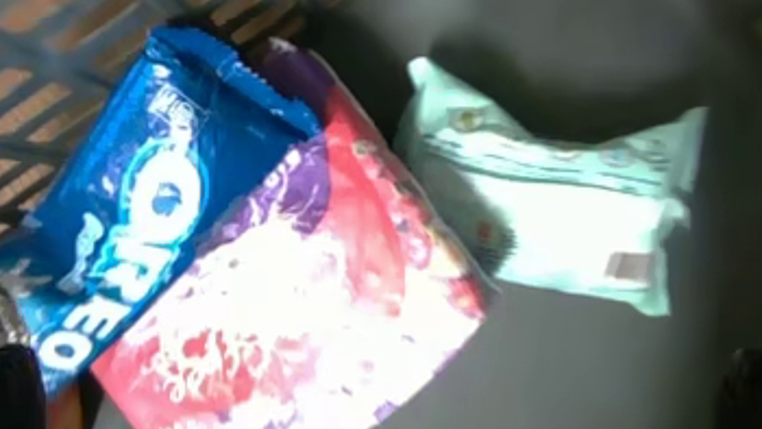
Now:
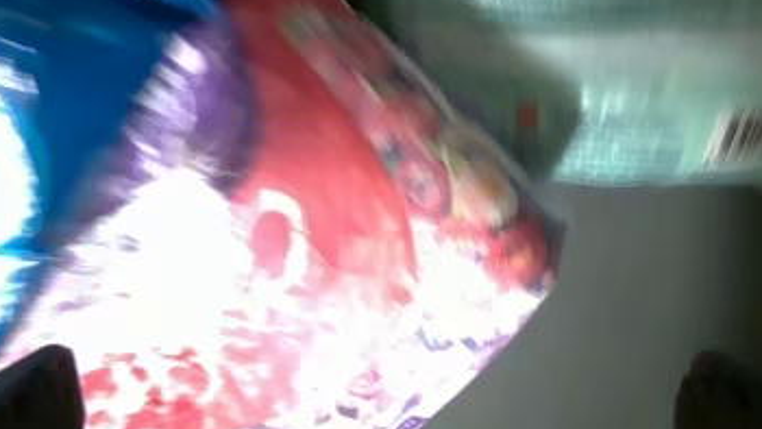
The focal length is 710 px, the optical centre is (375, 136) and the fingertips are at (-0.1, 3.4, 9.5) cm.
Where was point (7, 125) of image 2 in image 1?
[197, 173]
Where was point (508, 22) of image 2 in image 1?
[477, 171]
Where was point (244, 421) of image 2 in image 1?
[280, 389]
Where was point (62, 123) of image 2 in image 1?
[223, 178]
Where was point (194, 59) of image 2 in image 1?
[299, 158]
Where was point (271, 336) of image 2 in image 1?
[308, 334]
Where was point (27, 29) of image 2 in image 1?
[220, 124]
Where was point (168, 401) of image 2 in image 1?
[235, 368]
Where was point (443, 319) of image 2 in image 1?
[416, 330]
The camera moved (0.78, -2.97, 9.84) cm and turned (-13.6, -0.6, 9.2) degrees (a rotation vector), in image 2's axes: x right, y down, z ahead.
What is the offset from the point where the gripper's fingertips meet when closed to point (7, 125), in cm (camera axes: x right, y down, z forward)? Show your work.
Same point in image 1: (197, 173)
Lens distortion: small
Corrected for the turn = (197, 173) rotated by (13.6, 0.6, -9.2) degrees = (198, 32)
Disparity in x = 198 - 7 = 191 px
Pixels from centre = 198 - 375 = -177 px
Depth = (focal length · move right - pixels from centre · move ahead) / disparity = (710 · 0.78 - (-177) · 9.84) / 191 = (553.8 - (-1741.68)) / 191 = 2295.48 / 191 = 12.0 cm
Right of the camera = (x - centre x) · depth / focal length = (7 - 375) · 12.0 / 710 = -6.2 cm
Down from the camera = (y - centre y) · depth / focal length = (125 - 136) · 12.0 / 710 = -0.2 cm
Offset = (right, down, depth) - fingertips = (-6.2, -0.2, 12.0) - (-0.1, 3.4, 9.5) = (-6.1, -3.6, 2.5) cm
Between the fingers? no
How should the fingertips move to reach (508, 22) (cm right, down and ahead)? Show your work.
Same point in image 1: (477, 171)
Lens distortion: small
Corrected for the turn = (477, 171) rotated by (13.6, 0.6, -9.2) degrees = (477, -16)
Disparity in y = -16 - 22 = -38 px
Pixels from centre = -16 - 136 = -152 px
Depth = (focal length · move down - pixels from centre · move ahead) / disparity = (710 · (-2.97) - (-152) · 9.84) / (-38) = (-2108.7 - (-1495.68)) / (-38) = -613.02 / (-38) = 16.1 cm
Right of the camera = (x - centre x) · depth / focal length = (508 - 375) · 16.1 / 710 = 3.0 cm
Down from the camera = (y - centre y) · depth / focal length = (22 - 136) · 16.1 / 710 = -2.6 cm
Offset = (right, down, depth) - fingertips = (3.0, -2.6, 16.1) - (-0.1, 3.4, 9.5) = (3.1, -6.0, 6.6) cm
Between the fingers? no
